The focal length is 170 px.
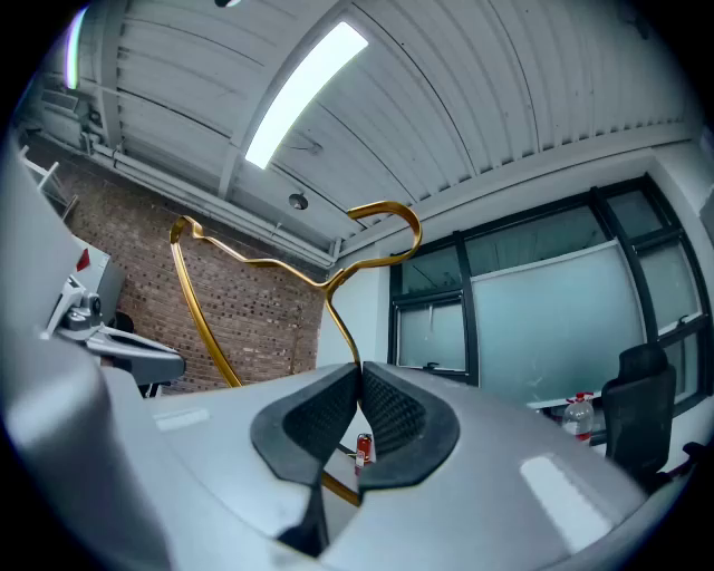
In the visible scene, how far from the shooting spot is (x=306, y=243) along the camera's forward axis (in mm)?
2118

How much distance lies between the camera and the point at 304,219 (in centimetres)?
219.3

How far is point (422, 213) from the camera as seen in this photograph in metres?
1.685

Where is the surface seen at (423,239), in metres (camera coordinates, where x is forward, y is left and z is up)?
(1.931, -0.752, 0.531)

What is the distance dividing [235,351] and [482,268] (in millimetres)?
2861

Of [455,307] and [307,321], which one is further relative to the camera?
[307,321]

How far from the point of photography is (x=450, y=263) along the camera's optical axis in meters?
1.820

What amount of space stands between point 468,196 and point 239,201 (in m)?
2.702

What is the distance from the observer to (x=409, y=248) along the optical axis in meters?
2.131

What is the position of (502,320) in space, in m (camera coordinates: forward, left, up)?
(1.192, -1.227, -0.326)

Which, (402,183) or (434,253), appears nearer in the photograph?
(402,183)

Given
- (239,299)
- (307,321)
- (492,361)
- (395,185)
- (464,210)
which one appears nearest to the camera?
(492,361)

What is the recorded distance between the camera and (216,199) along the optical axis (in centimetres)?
135.3

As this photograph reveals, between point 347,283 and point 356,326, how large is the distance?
665 millimetres

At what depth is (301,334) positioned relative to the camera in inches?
89.62

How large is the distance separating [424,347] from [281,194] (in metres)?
2.389

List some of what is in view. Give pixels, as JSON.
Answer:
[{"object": "gold wire", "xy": [279, 262]}]

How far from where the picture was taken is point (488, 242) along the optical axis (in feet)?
5.048
